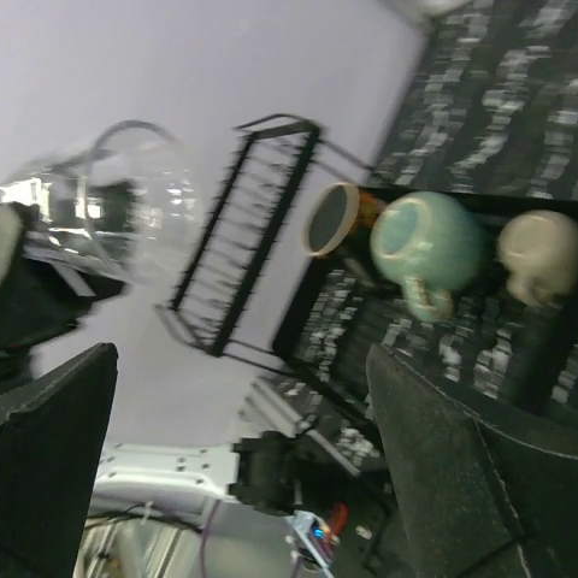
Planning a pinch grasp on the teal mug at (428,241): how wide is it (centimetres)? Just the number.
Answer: 10.3
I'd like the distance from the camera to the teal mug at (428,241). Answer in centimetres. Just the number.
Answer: 47.5
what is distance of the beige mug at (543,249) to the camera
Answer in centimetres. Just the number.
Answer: 39.3
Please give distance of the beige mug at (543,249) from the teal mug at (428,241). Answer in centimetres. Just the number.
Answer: 10.7
